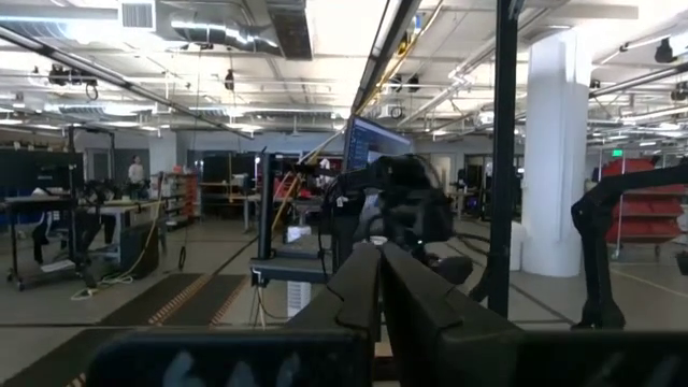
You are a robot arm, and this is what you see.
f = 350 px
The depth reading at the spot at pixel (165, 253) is 15.4 ft.
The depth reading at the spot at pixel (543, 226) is 13.1 ft.
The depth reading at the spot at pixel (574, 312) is 10.3 ft.
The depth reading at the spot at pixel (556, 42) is 12.1 ft.
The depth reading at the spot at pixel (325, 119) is 19.4 ft.
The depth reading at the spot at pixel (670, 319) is 9.9 ft.
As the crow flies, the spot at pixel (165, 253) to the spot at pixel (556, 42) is 17.7 ft.
